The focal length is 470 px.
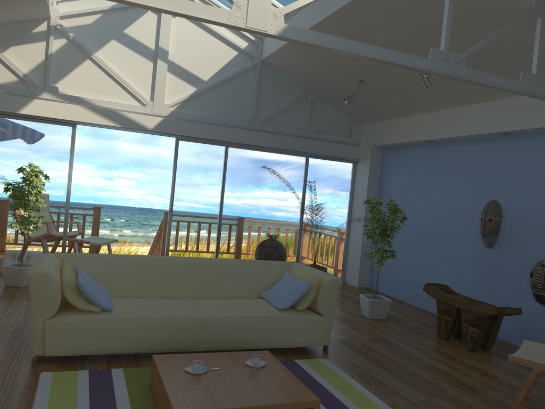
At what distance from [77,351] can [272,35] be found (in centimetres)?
246

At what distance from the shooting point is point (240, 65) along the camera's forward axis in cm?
685

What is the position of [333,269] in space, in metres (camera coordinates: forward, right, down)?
(7.63, 0.99, 1.05)

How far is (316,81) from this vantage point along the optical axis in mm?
6751

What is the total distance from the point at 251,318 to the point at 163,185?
974 centimetres

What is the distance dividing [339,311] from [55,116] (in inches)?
167

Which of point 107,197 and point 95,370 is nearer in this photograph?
point 95,370

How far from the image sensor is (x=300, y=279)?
4.16 m

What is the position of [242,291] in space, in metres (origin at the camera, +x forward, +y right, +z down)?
(4.35, -0.28, 0.80)

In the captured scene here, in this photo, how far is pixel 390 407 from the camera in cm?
308

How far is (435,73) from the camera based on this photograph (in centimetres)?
322

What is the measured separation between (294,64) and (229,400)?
16.6 ft

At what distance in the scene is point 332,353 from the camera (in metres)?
4.05

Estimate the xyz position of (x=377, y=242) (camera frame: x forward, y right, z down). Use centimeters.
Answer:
(527, 117, 42)

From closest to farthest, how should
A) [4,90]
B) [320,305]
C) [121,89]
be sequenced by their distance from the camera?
1. [320,305]
2. [4,90]
3. [121,89]

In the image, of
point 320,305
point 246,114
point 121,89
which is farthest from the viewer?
point 246,114

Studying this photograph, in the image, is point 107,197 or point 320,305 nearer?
point 320,305

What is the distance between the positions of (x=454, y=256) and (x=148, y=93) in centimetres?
449

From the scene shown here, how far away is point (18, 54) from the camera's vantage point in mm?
5799

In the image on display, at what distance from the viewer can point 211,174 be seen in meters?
6.74

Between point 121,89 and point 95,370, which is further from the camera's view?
point 121,89

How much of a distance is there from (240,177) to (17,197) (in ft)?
9.56

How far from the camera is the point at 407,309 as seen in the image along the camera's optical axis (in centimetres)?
606
